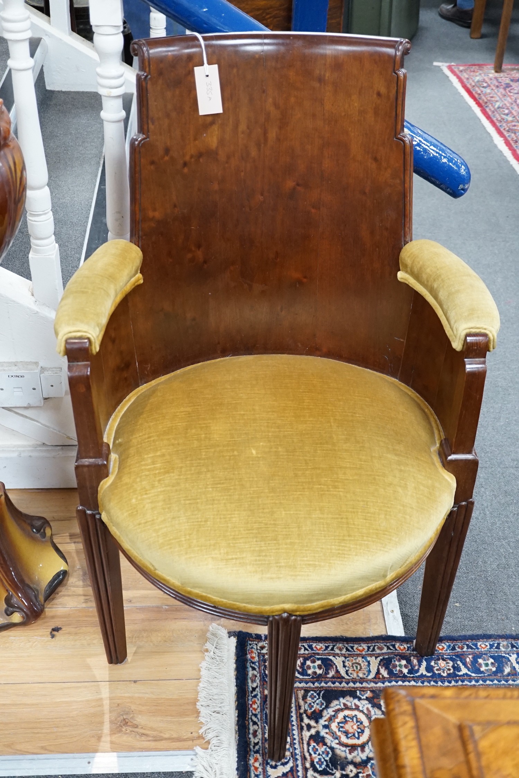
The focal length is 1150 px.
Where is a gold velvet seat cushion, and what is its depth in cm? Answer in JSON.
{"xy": [276, 482], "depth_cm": 162.1}
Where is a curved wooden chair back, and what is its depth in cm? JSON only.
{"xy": [271, 201], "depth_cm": 183.3}
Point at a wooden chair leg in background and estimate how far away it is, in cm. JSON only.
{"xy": [441, 577], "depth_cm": 180.5}
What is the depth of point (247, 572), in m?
1.54
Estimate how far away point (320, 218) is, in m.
1.84
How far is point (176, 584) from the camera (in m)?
1.57
